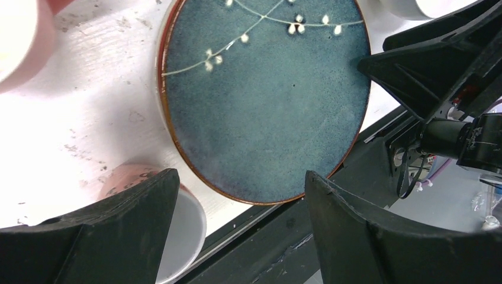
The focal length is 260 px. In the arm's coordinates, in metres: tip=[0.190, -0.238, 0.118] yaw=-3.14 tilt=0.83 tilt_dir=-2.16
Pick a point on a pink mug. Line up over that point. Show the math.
Pink mug: at (26, 39)
Spot straight below the gripper: (204, 152)
Offset right in the image ≈ -0.089 m
Offset up in the image ≈ 0.066 m
Image right, in the arm's axes = (cos(yaw), sin(yaw)) = (cos(-3.14), sin(-3.14)) = (-1.000, -0.002)
Image up, in the arm's axes = (-sin(yaw), cos(yaw)) = (0.002, -1.000)
Move = offset right × image right + offset up × image up = -0.089 × (-1.000, -0.002) + 0.066 × (0.002, -1.000) = (0.089, -0.066) m
Goal = tip + move = (0.190, -0.238) + (0.089, -0.066) = (0.279, -0.304) m
Length of the move = √(0.089² + (-0.066)²) = 0.111 m
Already lined up (within 0.02 m)? 0.111 ≥ 0.02, so no
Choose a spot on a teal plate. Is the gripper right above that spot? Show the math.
Teal plate: at (264, 86)
Spot straight below the gripper: (204, 152)
Offset right in the image ≈ 0.062 m
Offset up in the image ≈ 0.050 m
Image right, in the arm's axes = (cos(yaw), sin(yaw)) = (cos(-3.14), sin(-3.14)) = (-1.000, -0.002)
Image up, in the arm's axes = (-sin(yaw), cos(yaw)) = (0.002, -1.000)
Move = offset right × image right + offset up × image up = 0.062 × (-1.000, -0.002) + 0.050 × (0.002, -1.000) = (-0.062, -0.050) m
Goal = tip + move = (0.190, -0.238) + (-0.062, -0.050) = (0.128, -0.288) m
Length of the move = √((-0.062)² + (-0.050)²) = 0.080 m
Lined up (within 0.02 m)? 0.080 ≥ 0.02, so no
